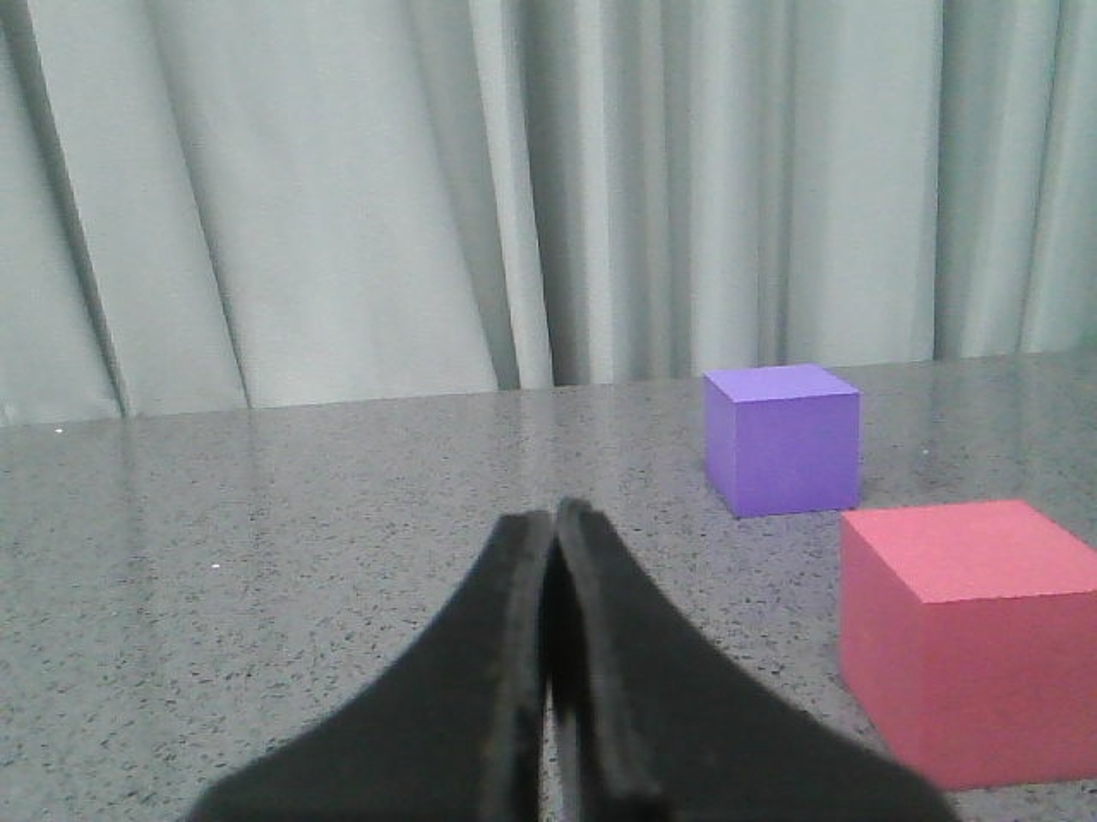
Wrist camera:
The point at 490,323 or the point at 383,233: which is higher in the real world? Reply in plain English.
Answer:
The point at 383,233 is higher.
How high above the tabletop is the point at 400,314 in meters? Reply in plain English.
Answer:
It's 0.07m up.
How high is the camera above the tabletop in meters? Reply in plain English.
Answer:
The camera is at 0.18m.
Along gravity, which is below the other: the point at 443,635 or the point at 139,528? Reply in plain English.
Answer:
It's the point at 139,528.
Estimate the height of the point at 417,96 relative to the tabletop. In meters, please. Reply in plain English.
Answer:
It's 0.23m up.
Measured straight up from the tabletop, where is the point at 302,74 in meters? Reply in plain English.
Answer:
Its height is 0.25m.
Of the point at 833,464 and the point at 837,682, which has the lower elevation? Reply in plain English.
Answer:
It's the point at 837,682.
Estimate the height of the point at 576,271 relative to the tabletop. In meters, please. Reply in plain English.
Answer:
It's 0.09m up.
